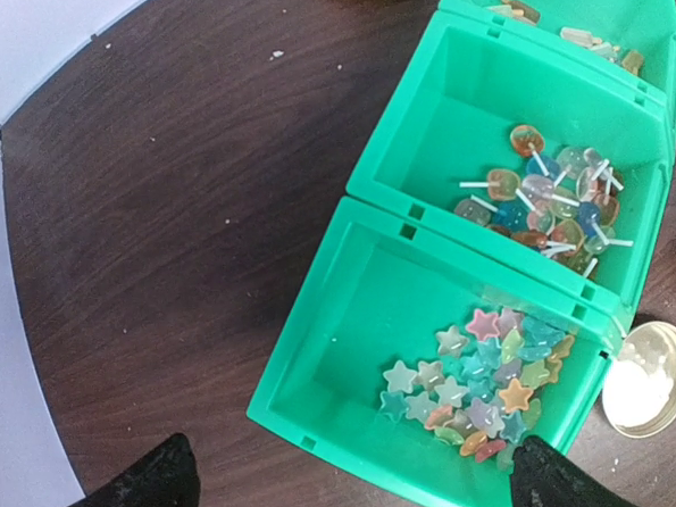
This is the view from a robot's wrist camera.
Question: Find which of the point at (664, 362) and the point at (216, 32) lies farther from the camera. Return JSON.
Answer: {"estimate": "point at (216, 32)"}

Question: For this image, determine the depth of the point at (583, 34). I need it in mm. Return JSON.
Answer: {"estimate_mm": 230}

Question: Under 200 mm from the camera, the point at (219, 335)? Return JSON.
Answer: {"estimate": false}

